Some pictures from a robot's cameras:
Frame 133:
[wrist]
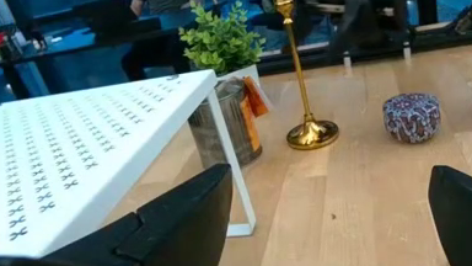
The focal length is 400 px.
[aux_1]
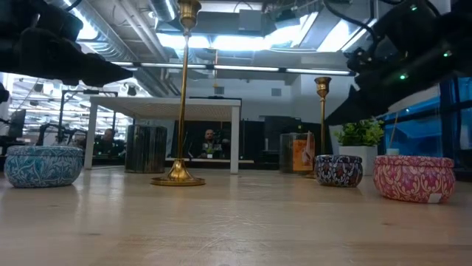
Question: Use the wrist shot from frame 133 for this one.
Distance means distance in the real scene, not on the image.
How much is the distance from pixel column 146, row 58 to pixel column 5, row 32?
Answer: The actual distance between pixel column 146, row 58 and pixel column 5, row 32 is close to 81.6 centimeters.

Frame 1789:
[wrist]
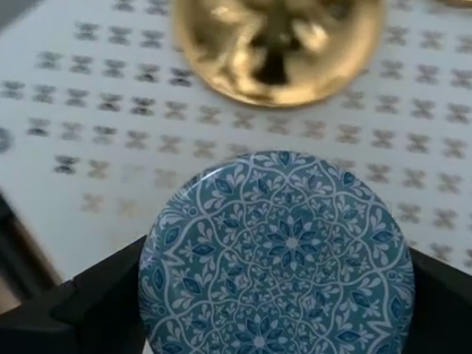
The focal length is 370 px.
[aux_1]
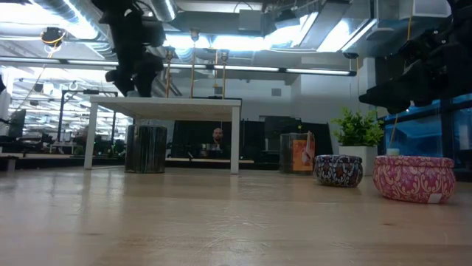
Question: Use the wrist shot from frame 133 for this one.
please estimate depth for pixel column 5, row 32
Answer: The picture puts pixel column 5, row 32 at a depth of 255.4 centimeters.

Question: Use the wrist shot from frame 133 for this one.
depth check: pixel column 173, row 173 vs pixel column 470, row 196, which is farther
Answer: Comparing pixel column 173, row 173 with pixel column 470, row 196, the object at greater depth is pixel column 173, row 173.

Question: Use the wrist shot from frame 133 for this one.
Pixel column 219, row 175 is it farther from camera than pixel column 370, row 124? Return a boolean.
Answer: false

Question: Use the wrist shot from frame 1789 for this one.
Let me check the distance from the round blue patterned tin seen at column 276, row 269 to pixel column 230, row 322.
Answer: The direct distance between the round blue patterned tin seen at column 276, row 269 and pixel column 230, row 322 works out to 1.6 centimeters.

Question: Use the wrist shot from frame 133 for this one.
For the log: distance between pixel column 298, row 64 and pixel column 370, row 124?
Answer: A straight line from pixel column 298, row 64 to pixel column 370, row 124 would be 12.2 centimeters long.

